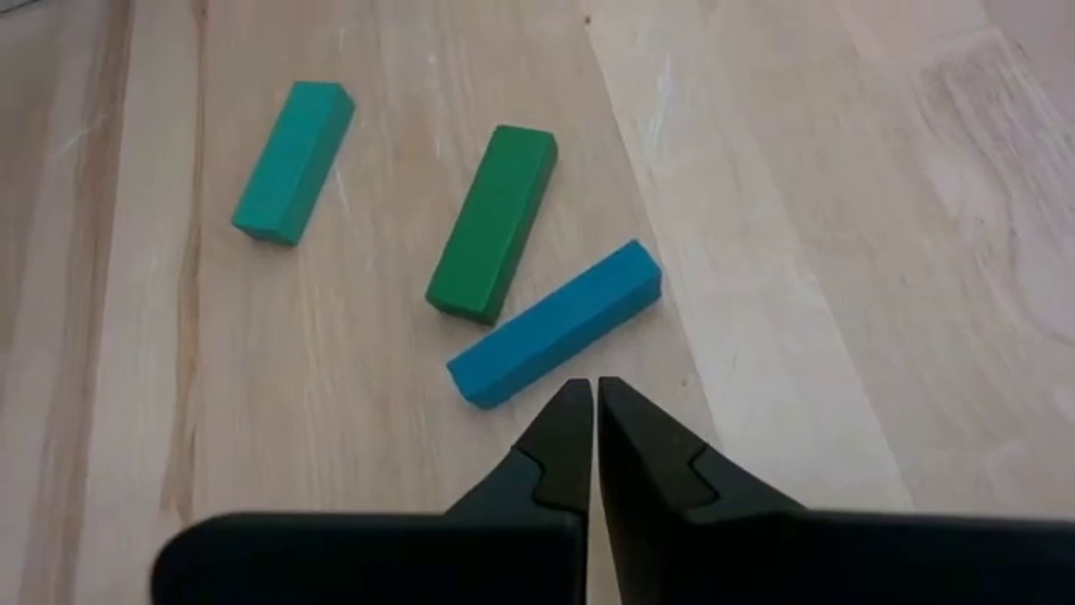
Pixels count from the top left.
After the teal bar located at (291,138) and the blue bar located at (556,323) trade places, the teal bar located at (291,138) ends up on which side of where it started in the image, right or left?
right
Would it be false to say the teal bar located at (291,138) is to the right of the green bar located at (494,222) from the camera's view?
yes
